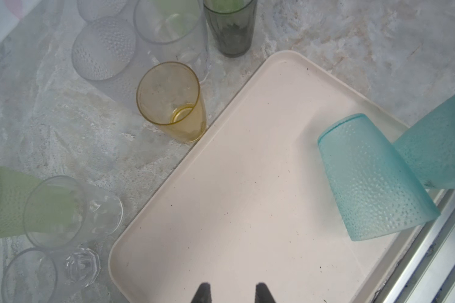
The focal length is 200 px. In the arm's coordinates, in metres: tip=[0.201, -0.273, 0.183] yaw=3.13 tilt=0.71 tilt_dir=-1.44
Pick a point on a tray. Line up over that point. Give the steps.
Tray: at (240, 222)
Going straight down, the gripper lands at: (249, 253)
Gap right in the image ≈ -0.011 m
Gap up in the image ≈ 0.035 m
Image right, in the arm's axes = (cos(yaw), sin(yaw)) = (cos(3.13), sin(3.13)) = (-1.000, 0.012)
Image up, in the arm's axes = (-sin(yaw), cos(yaw)) = (-0.012, -1.000)
Move = gap right × image right + gap up × image up = -0.011 × (-1.000, 0.012) + 0.035 × (-0.012, -1.000) = (0.011, -0.035) m
Target = tip + move = (0.201, -0.273) + (0.011, -0.035) = (0.212, -0.308) m
Length of the move = √(0.011² + (-0.035)²) = 0.037 m
Lined up before the move (within 0.02 m)? 0.037 ≥ 0.02, so no
